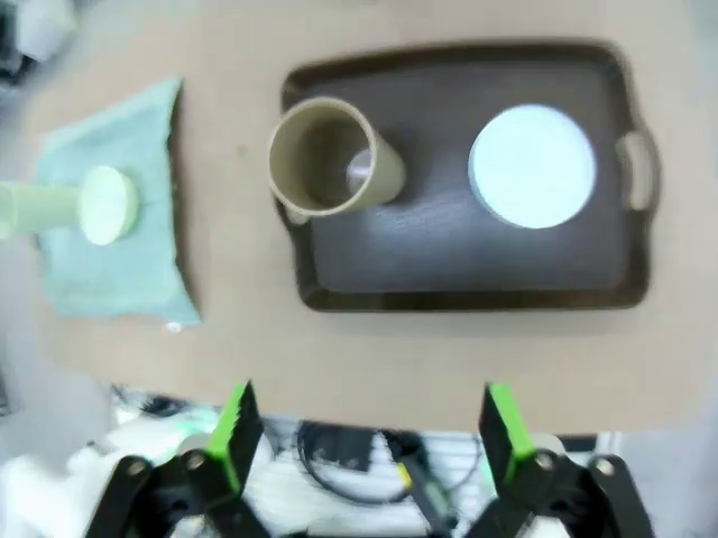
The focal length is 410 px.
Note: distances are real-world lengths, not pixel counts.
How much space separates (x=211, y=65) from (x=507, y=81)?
0.383 m

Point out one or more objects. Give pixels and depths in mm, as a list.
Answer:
- brown tumbler (325, 158): 399 mm

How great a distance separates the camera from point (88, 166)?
0.565 m

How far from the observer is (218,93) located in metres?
0.484

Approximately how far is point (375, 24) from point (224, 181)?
27.3 centimetres

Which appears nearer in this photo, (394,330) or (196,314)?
(394,330)

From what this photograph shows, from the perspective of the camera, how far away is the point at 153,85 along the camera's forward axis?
511 mm

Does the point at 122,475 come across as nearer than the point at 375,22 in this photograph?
Yes

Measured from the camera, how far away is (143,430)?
732 millimetres

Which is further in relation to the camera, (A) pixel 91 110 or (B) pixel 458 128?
(A) pixel 91 110

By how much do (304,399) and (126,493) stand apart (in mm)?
457

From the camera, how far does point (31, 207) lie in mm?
461

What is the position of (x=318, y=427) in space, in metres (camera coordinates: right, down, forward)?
(-0.074, 0.260, 0.665)

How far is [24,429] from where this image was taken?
2134mm

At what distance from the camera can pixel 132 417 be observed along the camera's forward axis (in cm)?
78.0

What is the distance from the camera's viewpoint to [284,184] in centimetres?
31.3

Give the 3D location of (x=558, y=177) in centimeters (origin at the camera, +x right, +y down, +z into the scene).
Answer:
(18.3, -9.2, 34.0)

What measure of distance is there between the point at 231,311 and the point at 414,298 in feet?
0.814
